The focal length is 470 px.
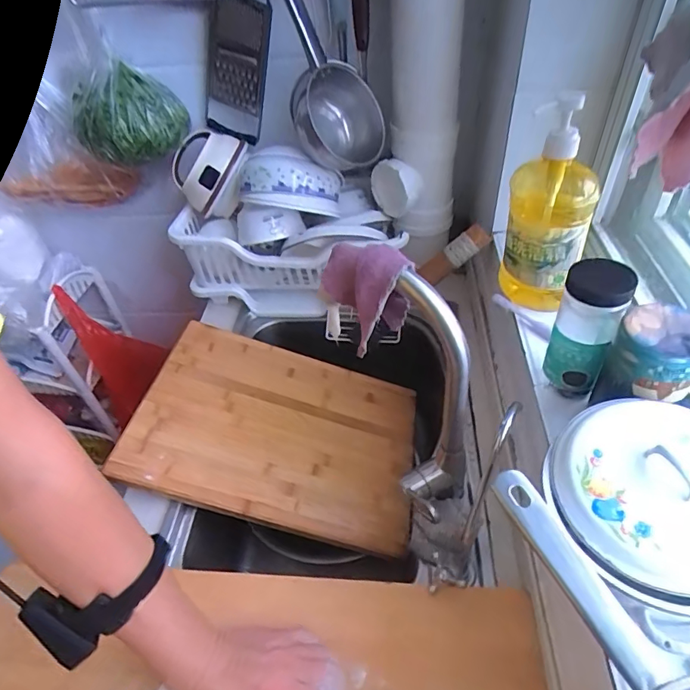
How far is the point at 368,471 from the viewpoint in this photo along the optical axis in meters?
0.761

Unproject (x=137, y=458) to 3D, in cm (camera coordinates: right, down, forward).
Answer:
(-29.5, 16.1, 66.2)

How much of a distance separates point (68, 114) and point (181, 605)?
91.3 centimetres

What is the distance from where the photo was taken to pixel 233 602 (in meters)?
0.539

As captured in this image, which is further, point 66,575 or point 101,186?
point 101,186

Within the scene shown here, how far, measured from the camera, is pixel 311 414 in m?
0.817

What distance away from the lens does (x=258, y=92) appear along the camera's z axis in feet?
2.956

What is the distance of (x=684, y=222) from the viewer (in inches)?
25.21

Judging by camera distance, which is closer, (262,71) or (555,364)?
(555,364)

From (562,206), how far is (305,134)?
416 millimetres

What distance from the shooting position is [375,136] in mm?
801

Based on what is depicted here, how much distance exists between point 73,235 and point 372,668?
3.887 ft

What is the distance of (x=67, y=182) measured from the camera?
988mm

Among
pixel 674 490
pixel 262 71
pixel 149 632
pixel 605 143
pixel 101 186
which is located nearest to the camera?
pixel 674 490

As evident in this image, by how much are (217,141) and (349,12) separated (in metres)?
0.336

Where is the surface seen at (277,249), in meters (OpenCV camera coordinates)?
(-0.124, -0.177, 0.860)

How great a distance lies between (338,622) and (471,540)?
178 millimetres

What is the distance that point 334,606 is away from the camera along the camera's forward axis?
527 mm

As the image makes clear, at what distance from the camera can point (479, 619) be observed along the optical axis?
0.508 m

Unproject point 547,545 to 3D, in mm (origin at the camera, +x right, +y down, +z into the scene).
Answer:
(145, 143, 333)

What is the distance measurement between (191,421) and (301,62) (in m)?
0.610

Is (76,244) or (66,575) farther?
(76,244)

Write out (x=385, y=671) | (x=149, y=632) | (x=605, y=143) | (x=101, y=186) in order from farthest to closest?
1. (x=101, y=186)
2. (x=605, y=143)
3. (x=385, y=671)
4. (x=149, y=632)
